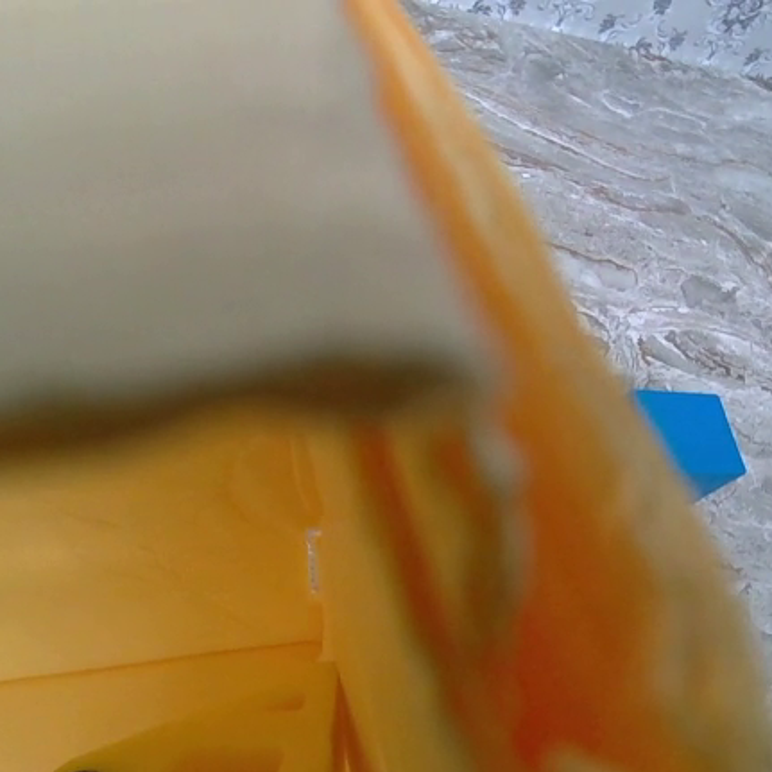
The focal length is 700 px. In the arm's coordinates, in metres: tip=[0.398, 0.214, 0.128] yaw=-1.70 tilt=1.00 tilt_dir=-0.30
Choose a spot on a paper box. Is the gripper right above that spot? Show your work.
Paper box: pixel (77, 557)
Going straight down, the gripper lands at: (283, 770)
Gap right in the image ≈ -0.051 m
Gap up in the image ≈ 0.032 m
Image right, in the arm's axes = (cos(yaw), sin(yaw)) = (cos(-1.70), sin(-1.70)) = (-0.129, -0.992)
Image up, in the arm's axes = (-sin(yaw), cos(yaw)) = (0.992, -0.129)
Move = gap right · image right + gap up · image up = -0.051 · (-0.129, -0.992) + 0.032 · (0.992, -0.129) = (0.038, 0.046) m
Goal = tip + move = (0.398, 0.214) + (0.038, 0.046) = (0.436, 0.260) m
Distance to move = √(0.038² + 0.046²) = 0.060 m
Lined up (within 0.02 m)? 0.060 ≥ 0.02, so no
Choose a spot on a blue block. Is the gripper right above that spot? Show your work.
Blue block: pixel (688, 443)
Going straight down, the gripper lands at: (283, 770)
Gap right in the image ≈ 0.128 m
Gap up in the image ≈ 0.099 m
Image right, in the arm's axes = (cos(yaw), sin(yaw)) = (cos(-1.70), sin(-1.70)) = (-0.129, -0.992)
Image up, in the arm's axes = (-sin(yaw), cos(yaw)) = (0.992, -0.129)
Move = gap right · image right + gap up · image up = 0.128 · (-0.129, -0.992) + 0.099 · (0.992, -0.129) = (0.082, -0.140) m
Goal = tip + move = (0.398, 0.214) + (0.082, -0.140) = (0.480, 0.074) m
Distance to move = √(0.082² + (-0.140)²) = 0.162 m
Lined up (within 0.02 m)? 0.162 ≥ 0.02, so no
